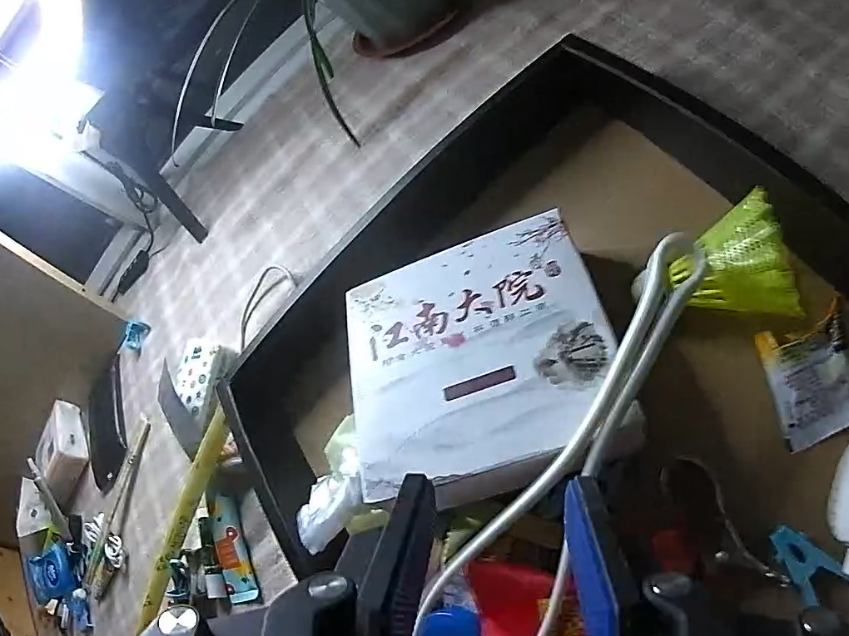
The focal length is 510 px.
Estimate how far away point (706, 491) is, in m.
0.221
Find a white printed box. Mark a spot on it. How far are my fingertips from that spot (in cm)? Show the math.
Where the fingertips would meet: pixel (506, 494), depth ≈ 12.9 cm
White printed box: pixel (481, 352), depth ≈ 22.7 cm
Ahead = object depth - fingertip depth = 22.7 - 12.9 = 9.8 cm
Right of the fingertips ≈ -1.0 cm
Down from the fingertips ≈ -3.7 cm
Total distance = √(ahead² + right² + down²) = √(9.8² + (-1.0)² + (-3.7)²) = 10.5 cm
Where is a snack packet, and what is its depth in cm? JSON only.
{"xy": [814, 377], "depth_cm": 20.8}
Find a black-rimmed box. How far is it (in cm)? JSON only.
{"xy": [698, 142], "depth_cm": 24.4}
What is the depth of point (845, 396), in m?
0.201
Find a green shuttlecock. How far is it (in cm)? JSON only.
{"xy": [747, 260], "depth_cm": 20.0}
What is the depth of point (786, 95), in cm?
26.3
